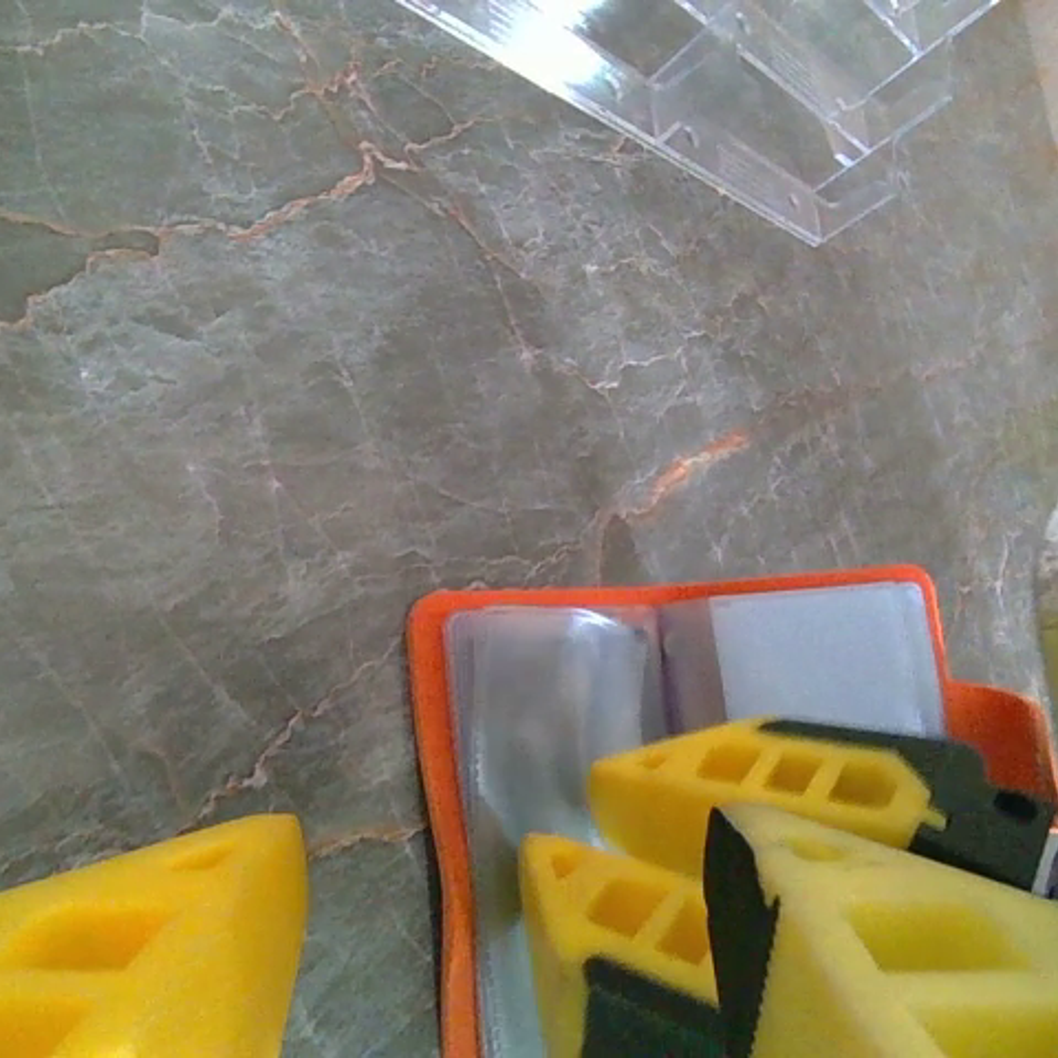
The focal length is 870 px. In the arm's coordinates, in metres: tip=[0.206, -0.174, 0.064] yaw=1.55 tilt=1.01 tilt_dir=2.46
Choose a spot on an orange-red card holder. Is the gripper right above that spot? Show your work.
Orange-red card holder: at (428, 728)
Spot straight below the gripper: (251, 832)
Offset right in the image ≈ 0.033 m
Offset up in the image ≈ 0.017 m
Image right, in the arm's axes = (cos(yaw), sin(yaw)) = (cos(1.55), sin(1.55)) = (0.021, 1.000)
Image up, in the arm's axes = (-sin(yaw), cos(yaw)) = (-1.000, 0.021)
Move = offset right × image right + offset up × image up = 0.033 × (0.021, 1.000) + 0.017 × (-1.000, 0.021) = (-0.016, 0.033) m
Goal = tip + move = (0.206, -0.174) + (-0.016, 0.033) = (0.190, -0.141) m
Length of the move = √((-0.016)² + 0.033²) = 0.037 m
Lined up (within 0.02 m)? 0.037 ≥ 0.02, so no
